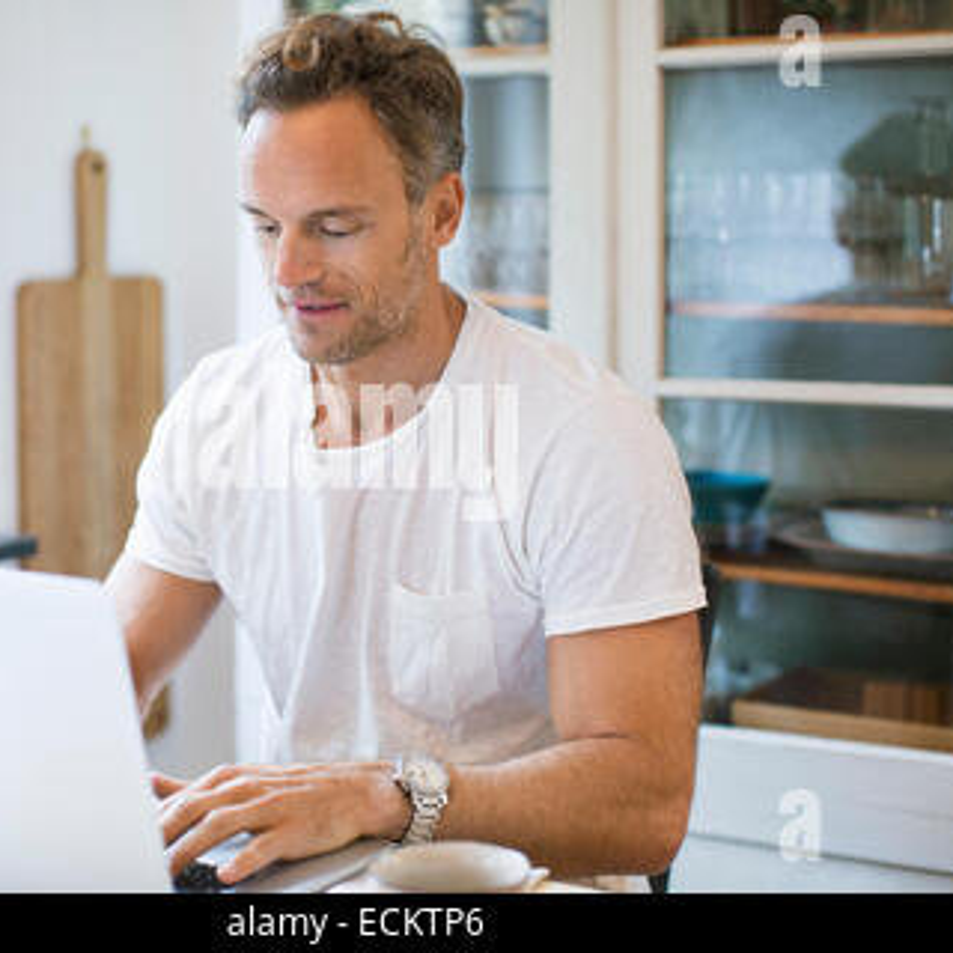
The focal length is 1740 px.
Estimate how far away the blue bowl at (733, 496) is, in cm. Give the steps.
Edge pixels: (688, 485), (771, 485)
Real span ≈ 11.7 cm
Span in pixels = 771 − 688 = 83 px
Distance from the camera = focal length × real span ÷ span in pixels = 1740 × 11.7 ÷ 83 = 245.3 cm
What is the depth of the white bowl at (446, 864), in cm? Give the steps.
Edge pixels: (368, 872), (544, 872)
Real span ≈ 11.1 cm
Span in pixels = 544 − 368 = 176 px
Distance from the camera = focal length × real span ÷ span in pixels = 1740 × 11.1 ÷ 176 = 109.7 cm
